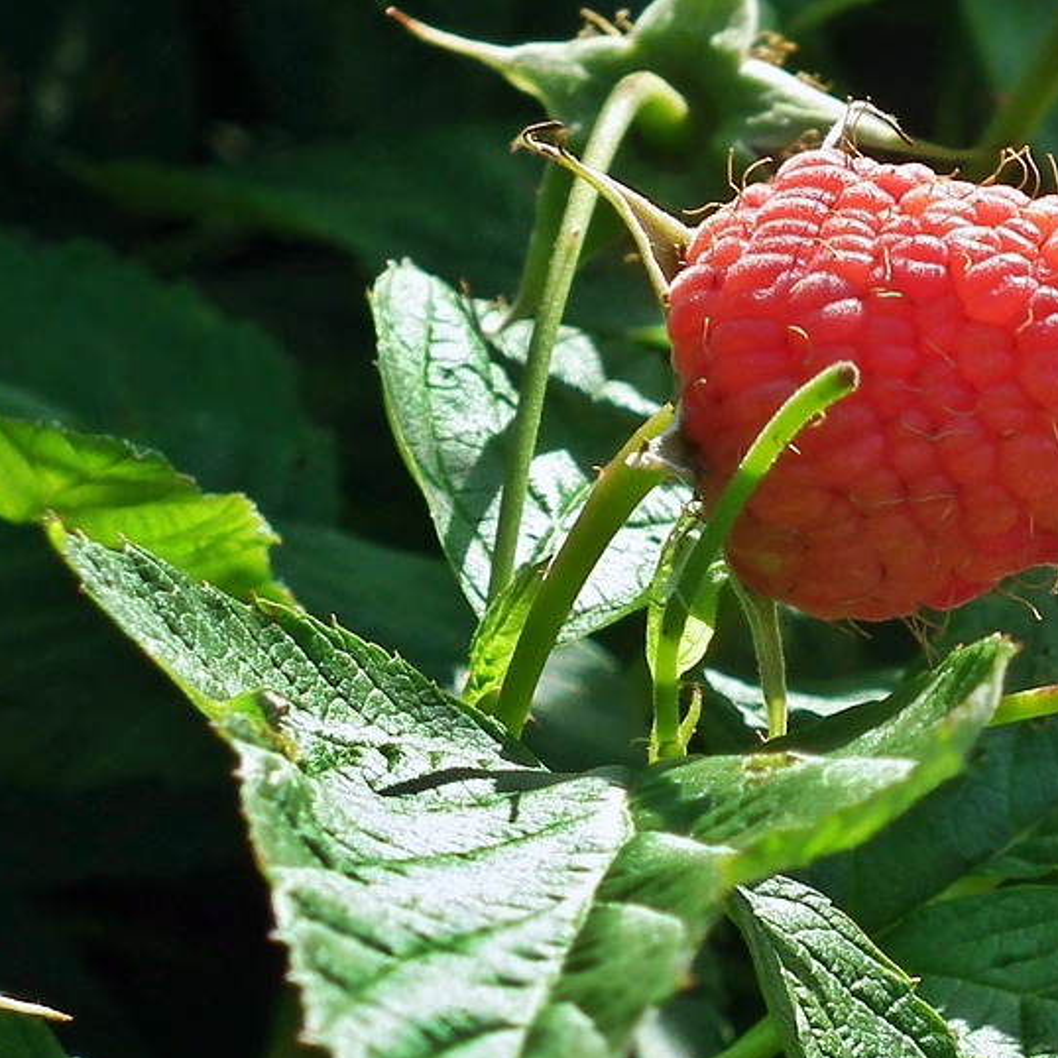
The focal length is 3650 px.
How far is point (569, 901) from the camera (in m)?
0.129
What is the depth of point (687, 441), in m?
0.143
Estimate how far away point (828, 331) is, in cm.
14.2
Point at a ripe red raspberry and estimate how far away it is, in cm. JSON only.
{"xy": [942, 380], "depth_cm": 14.3}
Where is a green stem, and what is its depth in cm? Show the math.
Location: (553, 303)
Edges: (488, 585), (628, 77)
Apparent span = √((628 − 488)² + (585 − 77)²) = 527 px
Real span ≈ 2.1 cm
Distance = focal length × real span / apparent span = 3650 × 2.1 / 527 = 14.5 cm
